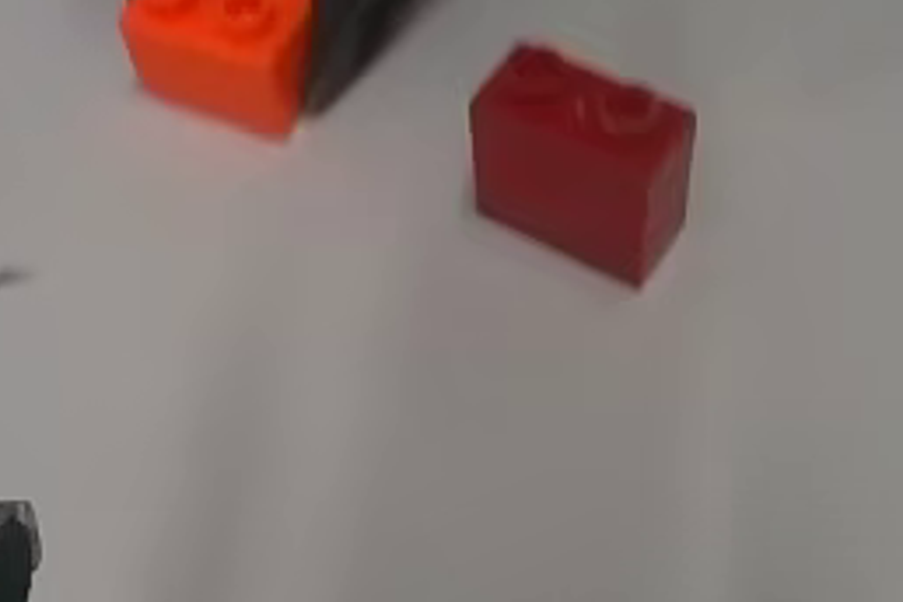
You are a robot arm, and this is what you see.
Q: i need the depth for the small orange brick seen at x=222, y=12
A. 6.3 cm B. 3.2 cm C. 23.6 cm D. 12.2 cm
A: C
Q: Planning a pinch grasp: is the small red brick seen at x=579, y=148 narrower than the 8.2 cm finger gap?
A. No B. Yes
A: B
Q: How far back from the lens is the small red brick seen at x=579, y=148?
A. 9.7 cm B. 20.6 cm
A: B
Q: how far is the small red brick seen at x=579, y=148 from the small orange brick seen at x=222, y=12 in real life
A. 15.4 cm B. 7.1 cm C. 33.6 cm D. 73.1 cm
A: B
